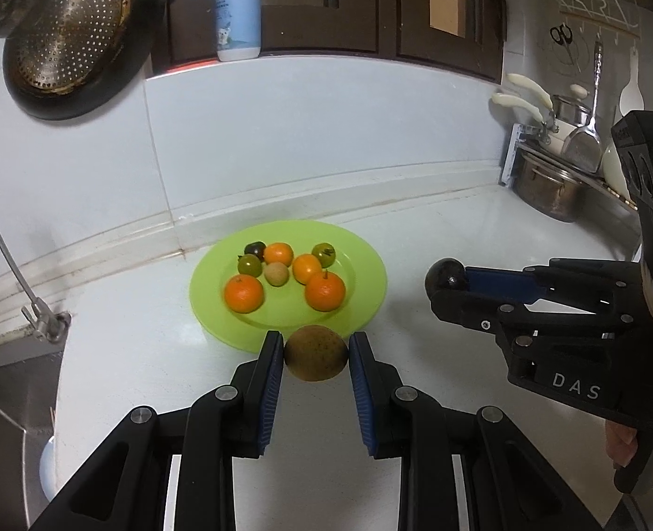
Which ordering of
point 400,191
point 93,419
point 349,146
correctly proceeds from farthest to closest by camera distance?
point 400,191
point 349,146
point 93,419

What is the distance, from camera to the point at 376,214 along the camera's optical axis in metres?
0.46

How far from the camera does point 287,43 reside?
333mm

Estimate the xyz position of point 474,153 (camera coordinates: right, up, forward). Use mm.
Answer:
(326, 244, 537)

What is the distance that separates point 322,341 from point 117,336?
274 millimetres

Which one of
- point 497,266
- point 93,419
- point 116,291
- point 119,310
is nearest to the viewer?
point 93,419

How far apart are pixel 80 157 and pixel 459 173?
65.2 cm

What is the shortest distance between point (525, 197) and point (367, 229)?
1.419 feet

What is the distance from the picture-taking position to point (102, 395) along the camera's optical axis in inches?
7.65

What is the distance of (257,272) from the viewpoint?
0.32m

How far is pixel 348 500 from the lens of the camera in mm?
151

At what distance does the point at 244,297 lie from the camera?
0.882ft

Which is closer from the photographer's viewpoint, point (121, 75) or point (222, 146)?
point (121, 75)

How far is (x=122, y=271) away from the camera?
0.34 metres

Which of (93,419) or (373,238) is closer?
(93,419)

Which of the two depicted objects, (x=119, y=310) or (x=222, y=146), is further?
(x=222, y=146)

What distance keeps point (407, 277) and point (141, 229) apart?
361 mm

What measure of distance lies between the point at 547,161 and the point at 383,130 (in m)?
0.39

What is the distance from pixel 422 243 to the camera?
396 millimetres

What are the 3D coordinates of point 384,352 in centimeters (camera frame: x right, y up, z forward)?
(5.4, -8.0, 25.6)

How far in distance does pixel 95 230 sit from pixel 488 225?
2.051 feet

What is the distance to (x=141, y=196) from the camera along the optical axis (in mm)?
316

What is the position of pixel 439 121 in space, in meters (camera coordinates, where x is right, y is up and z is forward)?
(0.209, 0.263, 0.451)
